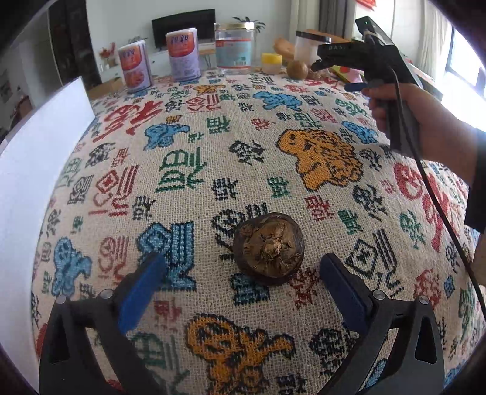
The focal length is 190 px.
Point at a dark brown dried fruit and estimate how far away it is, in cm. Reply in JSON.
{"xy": [269, 249], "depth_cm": 9.0}
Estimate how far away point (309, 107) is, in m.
0.24
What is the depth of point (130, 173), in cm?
16.3
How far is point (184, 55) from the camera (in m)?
0.28
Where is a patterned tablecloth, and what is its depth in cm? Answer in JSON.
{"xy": [212, 145], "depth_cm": 18.2}
